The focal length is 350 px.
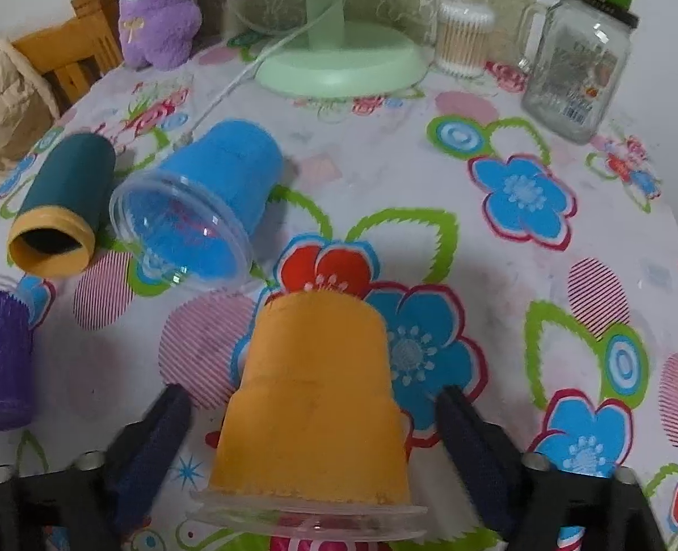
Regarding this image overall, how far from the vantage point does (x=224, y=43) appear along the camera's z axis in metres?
0.37

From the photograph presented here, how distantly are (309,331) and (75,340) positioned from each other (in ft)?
0.53

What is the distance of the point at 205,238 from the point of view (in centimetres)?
19.4

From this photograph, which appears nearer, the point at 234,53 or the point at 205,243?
the point at 205,243

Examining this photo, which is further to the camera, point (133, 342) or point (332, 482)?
point (133, 342)

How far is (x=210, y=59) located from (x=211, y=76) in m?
0.06

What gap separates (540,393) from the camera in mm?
146

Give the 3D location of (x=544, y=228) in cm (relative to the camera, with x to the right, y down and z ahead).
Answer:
(13.3, -3.1, 19.7)

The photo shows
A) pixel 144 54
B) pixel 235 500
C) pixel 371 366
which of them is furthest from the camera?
pixel 144 54

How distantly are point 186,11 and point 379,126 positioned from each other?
0.29m

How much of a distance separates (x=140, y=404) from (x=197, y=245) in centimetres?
9.6

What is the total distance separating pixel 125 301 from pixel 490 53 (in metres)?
0.44

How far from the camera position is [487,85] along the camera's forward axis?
29.0cm

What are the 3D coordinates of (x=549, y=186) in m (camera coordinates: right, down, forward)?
(0.155, -0.067, 0.217)

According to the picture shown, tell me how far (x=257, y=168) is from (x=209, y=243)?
5.6 centimetres

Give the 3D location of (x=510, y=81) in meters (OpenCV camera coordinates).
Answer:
(0.187, -0.210, 0.302)

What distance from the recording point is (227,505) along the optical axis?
0.07 meters

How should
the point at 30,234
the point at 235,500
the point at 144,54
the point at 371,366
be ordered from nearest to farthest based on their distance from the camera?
the point at 235,500
the point at 371,366
the point at 30,234
the point at 144,54

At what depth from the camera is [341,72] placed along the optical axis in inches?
10.52

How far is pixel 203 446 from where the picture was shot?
0.14 meters

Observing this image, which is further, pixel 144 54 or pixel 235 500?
pixel 144 54

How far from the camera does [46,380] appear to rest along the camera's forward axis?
15.2 cm

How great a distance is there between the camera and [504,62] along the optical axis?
324 mm
